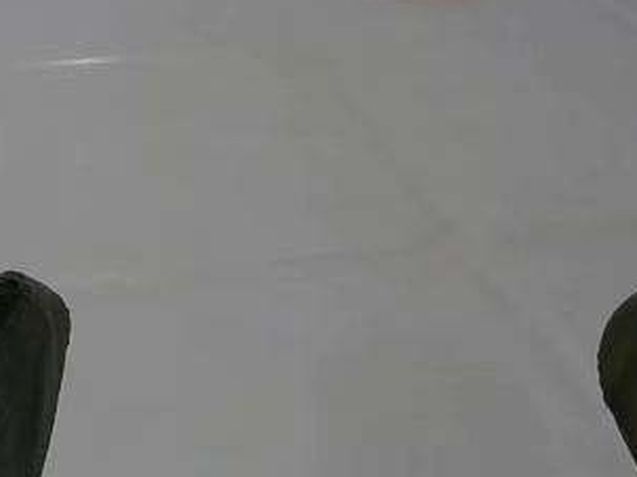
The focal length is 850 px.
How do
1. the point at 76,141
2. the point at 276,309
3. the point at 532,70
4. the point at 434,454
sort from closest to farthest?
the point at 434,454 → the point at 276,309 → the point at 76,141 → the point at 532,70

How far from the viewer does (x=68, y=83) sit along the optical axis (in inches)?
10.39

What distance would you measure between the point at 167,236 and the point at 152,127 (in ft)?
0.172

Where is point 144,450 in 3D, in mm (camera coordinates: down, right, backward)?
(39, -32, -154)

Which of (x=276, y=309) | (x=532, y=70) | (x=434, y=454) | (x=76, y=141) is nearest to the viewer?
(x=434, y=454)

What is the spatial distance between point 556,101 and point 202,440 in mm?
160

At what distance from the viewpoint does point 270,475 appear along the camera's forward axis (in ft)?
0.496

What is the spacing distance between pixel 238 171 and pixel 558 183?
0.084 metres

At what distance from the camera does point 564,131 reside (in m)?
0.246

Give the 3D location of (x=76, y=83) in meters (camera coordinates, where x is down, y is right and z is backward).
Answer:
(-0.049, -0.076, -0.264)

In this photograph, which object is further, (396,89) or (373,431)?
(396,89)

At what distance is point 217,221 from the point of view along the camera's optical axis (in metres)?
0.210

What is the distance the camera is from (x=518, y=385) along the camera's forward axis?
0.555 ft

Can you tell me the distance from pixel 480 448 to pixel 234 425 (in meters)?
0.046

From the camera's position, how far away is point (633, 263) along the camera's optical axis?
200 mm

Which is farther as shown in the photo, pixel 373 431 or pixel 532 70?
pixel 532 70

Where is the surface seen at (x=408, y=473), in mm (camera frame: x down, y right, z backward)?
(42, 16, -152)

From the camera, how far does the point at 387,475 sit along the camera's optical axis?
15.2cm

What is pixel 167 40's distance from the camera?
29.0 cm

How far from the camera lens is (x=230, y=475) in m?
0.151

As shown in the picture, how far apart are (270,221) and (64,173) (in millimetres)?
60

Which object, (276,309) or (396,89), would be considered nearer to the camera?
(276,309)

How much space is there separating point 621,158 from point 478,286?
71 millimetres
